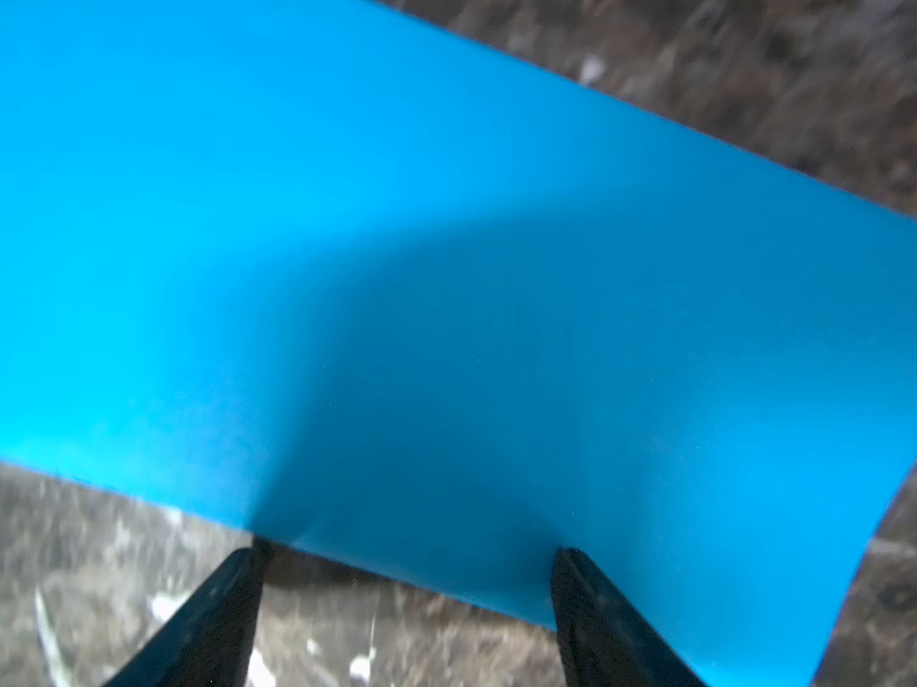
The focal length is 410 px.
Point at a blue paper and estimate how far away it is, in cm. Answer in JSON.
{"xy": [277, 267], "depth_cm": 8.4}
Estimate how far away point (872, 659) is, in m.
0.103
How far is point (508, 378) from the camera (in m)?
0.087
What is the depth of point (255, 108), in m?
0.080
